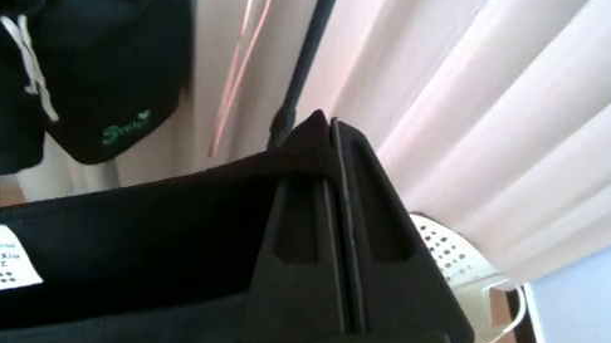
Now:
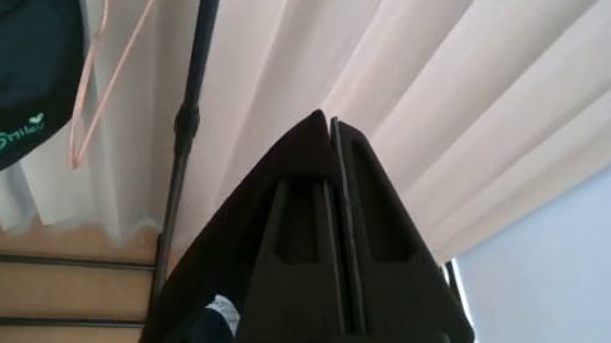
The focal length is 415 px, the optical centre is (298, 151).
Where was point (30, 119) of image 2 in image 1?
[139, 115]
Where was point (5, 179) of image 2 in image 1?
[102, 169]
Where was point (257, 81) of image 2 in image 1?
[341, 88]
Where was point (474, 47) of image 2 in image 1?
[572, 61]
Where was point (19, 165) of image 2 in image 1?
[116, 157]
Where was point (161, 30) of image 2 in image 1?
[257, 38]
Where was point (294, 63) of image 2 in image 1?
[381, 72]
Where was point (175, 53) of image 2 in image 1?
[268, 59]
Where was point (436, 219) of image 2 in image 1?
[513, 239]
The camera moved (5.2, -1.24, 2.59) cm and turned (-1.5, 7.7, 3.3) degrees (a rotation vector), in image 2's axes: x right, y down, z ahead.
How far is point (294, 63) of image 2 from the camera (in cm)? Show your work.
Match in image 1: (381, 72)
Lens distortion: small
With the camera's turn undone = (381, 72) rotated by (1.5, -7.7, -3.3) degrees = (320, 59)
Shift in x = 320 - 294 = 26 px
Pixels from centre = 320 - 298 = 22 px
Depth = (focal length * move right - pixels from centre * move ahead) / shift = (415 * 5.2 - 22 * 2.59) / 26 = (2158 - 56.98) / 26 = 2101.02 / 26 = 80.8 cm
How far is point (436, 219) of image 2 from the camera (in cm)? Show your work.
Match in image 1: (513, 239)
Lens distortion: small
With the camera's turn undone = (513, 239) rotated by (1.5, -7.7, -3.3) degrees = (450, 213)
Shift in x = 450 - 436 = 14 px
Pixels from centre = 450 - 298 = 152 px
Depth = (focal length * move right - pixels from centre * move ahead) / shift = (415 * 5.2 - 152 * 2.59) / 14 = (2158 - 393.68) / 14 = 1764.32 / 14 = 126.0 cm
